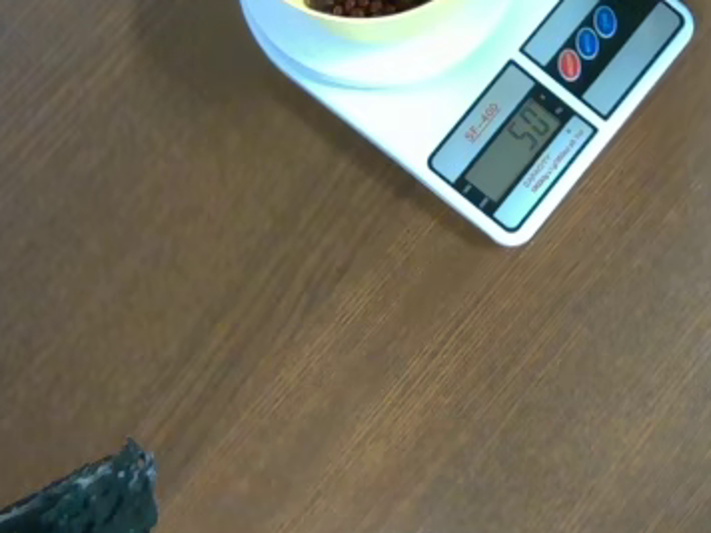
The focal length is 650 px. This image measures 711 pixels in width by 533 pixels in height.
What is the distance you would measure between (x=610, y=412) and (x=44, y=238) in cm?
30.9

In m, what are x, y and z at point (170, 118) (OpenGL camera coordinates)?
(-0.098, 0.080, -0.372)

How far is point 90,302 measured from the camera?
1.200 feet

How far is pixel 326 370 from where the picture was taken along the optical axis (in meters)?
0.333

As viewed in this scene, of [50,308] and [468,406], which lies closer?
[468,406]

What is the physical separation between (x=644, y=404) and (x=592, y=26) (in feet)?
0.618

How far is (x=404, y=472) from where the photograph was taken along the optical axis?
318 mm

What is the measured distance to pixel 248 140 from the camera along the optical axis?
1.181 ft

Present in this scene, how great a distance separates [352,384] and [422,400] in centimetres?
3.6

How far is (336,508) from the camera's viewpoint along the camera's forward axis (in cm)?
32.3

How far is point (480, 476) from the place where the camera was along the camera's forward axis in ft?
1.015

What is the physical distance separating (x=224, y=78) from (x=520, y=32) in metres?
0.161

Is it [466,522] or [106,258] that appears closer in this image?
[466,522]

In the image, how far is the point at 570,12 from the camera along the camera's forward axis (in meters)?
0.309

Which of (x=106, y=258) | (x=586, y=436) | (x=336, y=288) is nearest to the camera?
(x=586, y=436)

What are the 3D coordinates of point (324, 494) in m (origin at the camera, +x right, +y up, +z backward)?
(-0.014, -0.112, -0.325)

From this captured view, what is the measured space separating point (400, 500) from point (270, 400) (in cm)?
8.2

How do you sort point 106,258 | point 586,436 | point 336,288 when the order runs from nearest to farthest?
point 586,436, point 336,288, point 106,258

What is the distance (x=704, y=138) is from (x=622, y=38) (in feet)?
0.217

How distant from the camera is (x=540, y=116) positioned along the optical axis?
30.9cm

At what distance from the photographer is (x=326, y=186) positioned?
13.66 inches

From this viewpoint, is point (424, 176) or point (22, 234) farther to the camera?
point (22, 234)

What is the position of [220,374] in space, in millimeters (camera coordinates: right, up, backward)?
(-67, -55, -345)
